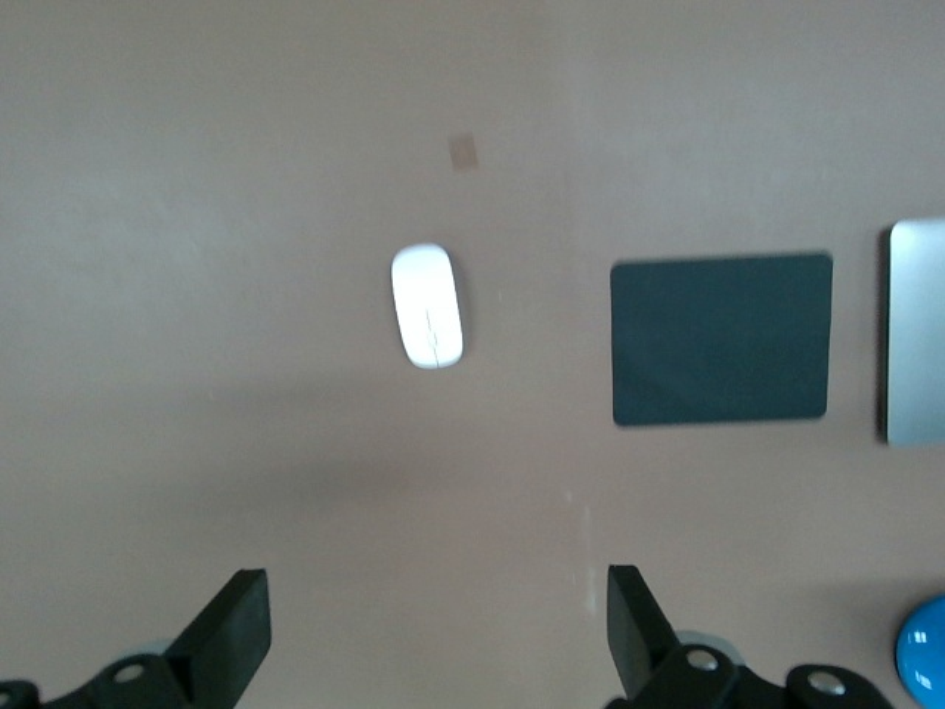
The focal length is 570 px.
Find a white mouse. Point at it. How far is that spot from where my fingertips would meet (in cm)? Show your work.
Where the fingertips would meet: at (441, 577), depth ≈ 16.4 cm
White mouse: at (421, 269), depth ≈ 54.0 cm
Ahead = object depth − fingertip depth = 54.0 − 16.4 = 37.6 cm
Right of the fingertips ≈ -4.2 cm
Down from the fingertips ≈ -14.8 cm
Distance = √(ahead² + right² + down²) = √(37.6² + (-4.2)² + (-14.8)²) = 40.6 cm
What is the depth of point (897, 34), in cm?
49.6
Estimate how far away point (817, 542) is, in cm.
57.4
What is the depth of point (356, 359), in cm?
56.4
